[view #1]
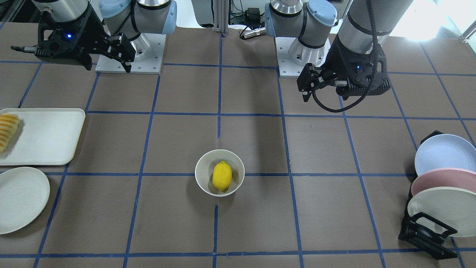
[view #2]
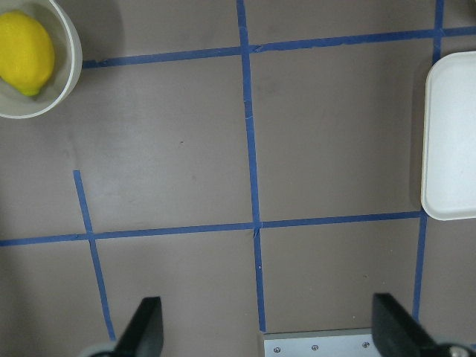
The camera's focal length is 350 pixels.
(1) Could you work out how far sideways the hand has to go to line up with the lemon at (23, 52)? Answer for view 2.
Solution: Left: 0.253 m.
